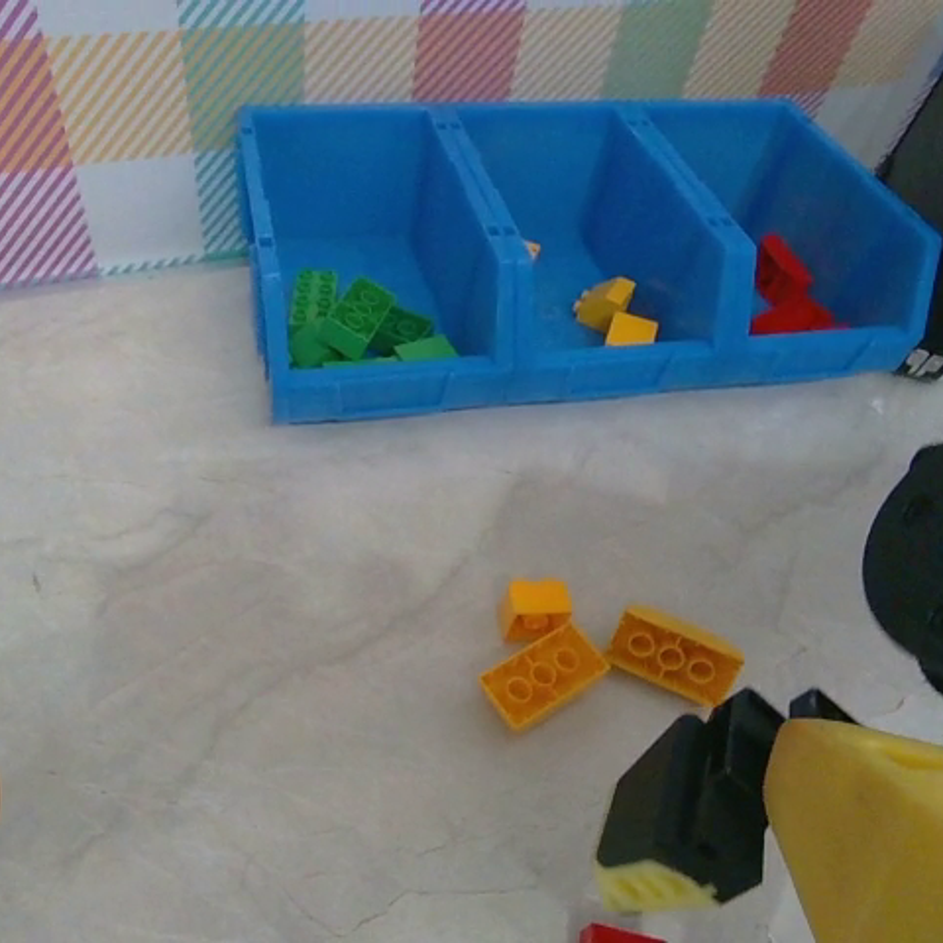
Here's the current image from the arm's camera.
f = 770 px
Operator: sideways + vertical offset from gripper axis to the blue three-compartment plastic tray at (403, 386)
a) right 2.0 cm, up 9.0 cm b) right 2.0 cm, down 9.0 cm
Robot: b)
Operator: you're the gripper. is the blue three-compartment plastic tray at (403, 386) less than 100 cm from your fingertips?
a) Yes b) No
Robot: a)
